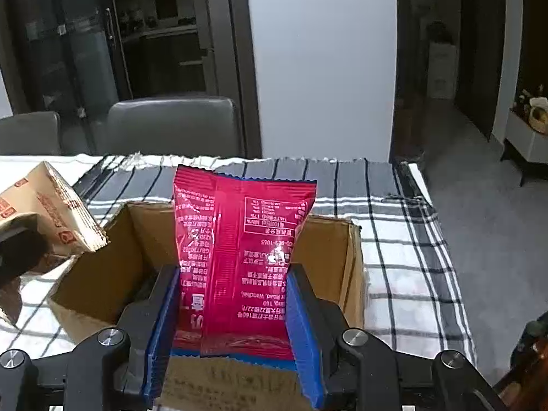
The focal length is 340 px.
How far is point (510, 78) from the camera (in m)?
1.716
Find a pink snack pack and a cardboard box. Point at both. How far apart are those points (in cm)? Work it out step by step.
Pink snack pack: at (249, 236), depth: about 11.7 cm
Cardboard box: at (218, 388), depth: about 21.0 cm
Gap in the image plane: about 12.9 cm
Depth gap = 21.0 - 11.7 = 9.3 cm
Distance = sqrt(gap in the image plane^2 + depth gap^2) = sqrt(12.9^2 + 9.3^2) = 15.9 cm
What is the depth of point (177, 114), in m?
0.794
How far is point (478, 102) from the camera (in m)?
2.313
